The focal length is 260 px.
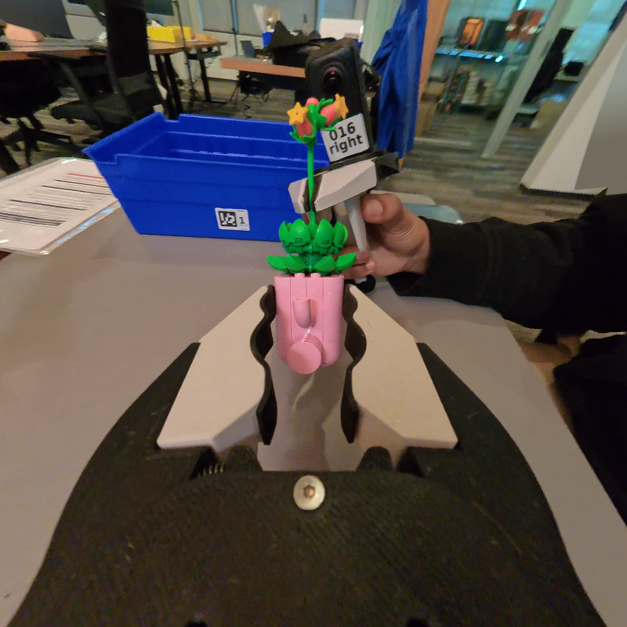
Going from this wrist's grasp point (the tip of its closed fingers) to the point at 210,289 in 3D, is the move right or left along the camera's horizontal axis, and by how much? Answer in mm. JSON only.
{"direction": "left", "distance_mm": 116}

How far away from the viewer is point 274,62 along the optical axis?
1.221 metres

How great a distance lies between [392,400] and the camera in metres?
0.073

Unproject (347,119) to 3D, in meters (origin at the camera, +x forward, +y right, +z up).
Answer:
(0.233, 0.031, 0.172)

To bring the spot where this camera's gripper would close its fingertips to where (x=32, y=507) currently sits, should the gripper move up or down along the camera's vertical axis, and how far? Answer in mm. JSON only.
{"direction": "down", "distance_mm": 129}

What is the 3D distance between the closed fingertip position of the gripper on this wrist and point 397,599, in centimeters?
12.8

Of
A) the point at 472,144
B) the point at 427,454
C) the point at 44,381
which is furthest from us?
the point at 472,144

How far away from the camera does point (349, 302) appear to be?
0.123m

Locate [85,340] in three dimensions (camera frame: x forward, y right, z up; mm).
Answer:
(237, -206, -24)

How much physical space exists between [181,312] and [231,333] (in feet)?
0.664

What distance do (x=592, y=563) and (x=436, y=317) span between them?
202 millimetres

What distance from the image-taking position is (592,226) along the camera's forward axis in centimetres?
27.1

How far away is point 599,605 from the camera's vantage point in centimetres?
14.7

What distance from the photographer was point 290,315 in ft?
0.427

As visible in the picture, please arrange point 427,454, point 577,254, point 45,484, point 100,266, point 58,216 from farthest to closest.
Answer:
point 58,216 > point 100,266 > point 577,254 > point 45,484 > point 427,454

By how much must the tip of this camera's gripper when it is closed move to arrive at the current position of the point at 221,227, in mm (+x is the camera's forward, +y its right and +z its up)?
(199, -123, 101)

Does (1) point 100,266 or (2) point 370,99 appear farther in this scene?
(2) point 370,99

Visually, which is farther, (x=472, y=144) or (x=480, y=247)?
(x=472, y=144)

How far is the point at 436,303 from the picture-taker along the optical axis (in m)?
0.312

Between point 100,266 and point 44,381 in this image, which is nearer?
point 44,381

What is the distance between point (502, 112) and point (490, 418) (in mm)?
4188

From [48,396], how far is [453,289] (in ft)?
1.269

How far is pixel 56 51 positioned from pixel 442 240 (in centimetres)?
241.3

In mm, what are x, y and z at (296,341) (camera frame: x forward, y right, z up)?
(128, -8, -14)

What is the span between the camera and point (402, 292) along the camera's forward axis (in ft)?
1.028

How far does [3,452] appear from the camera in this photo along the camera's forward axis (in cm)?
17.4

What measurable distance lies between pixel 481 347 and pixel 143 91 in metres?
2.398
